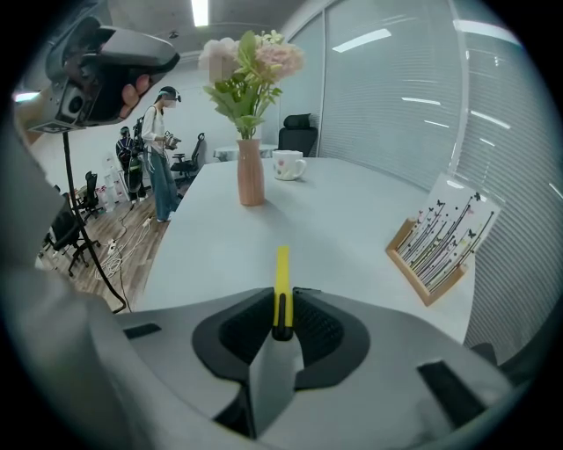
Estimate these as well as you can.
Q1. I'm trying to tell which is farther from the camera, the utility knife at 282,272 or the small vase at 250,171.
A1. The small vase, by depth.

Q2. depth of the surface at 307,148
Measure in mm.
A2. About 1234 mm.

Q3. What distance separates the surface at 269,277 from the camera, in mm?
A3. I'd estimate 140 mm.

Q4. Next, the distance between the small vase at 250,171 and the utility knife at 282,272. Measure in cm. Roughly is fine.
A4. Looks like 19 cm.

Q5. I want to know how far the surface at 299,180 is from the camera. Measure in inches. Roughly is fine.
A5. The camera is 17 in from the surface at 299,180.

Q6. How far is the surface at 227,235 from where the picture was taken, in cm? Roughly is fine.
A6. I'd estimate 19 cm.

